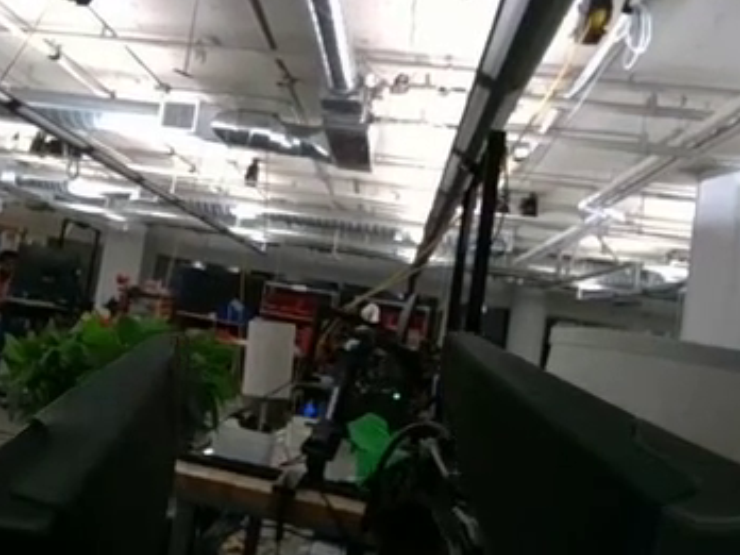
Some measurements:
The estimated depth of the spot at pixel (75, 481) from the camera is 58 mm.
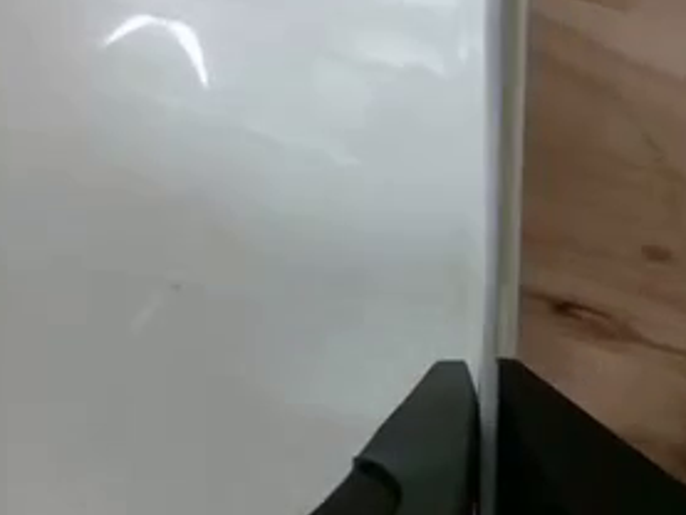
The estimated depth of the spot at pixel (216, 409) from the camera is 238 mm.
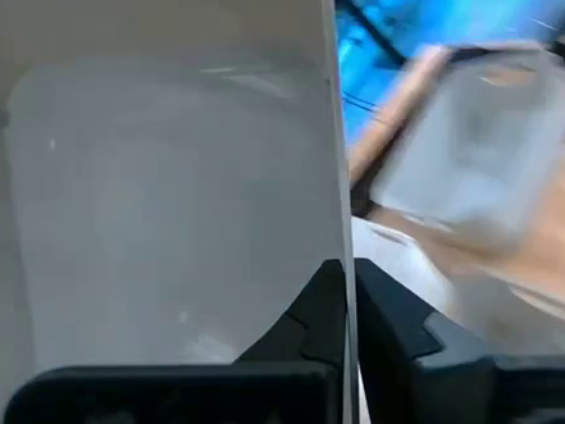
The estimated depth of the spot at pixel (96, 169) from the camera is 213 mm.
